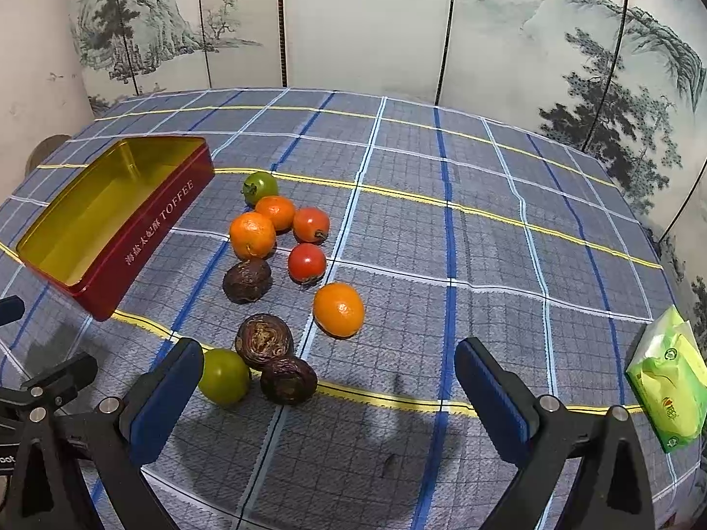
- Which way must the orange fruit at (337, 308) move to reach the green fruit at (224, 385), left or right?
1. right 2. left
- 2.
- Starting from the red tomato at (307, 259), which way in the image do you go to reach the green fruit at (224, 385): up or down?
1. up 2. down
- 2.
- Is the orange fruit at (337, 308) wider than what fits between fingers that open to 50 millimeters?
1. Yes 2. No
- 2.
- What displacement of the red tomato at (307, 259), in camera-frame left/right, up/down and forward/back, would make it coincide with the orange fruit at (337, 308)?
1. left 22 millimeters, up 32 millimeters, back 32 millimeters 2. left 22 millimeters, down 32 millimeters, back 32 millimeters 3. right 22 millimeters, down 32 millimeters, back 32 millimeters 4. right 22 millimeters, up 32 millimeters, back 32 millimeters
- 3.
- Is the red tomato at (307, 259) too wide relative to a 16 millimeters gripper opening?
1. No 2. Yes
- 2.
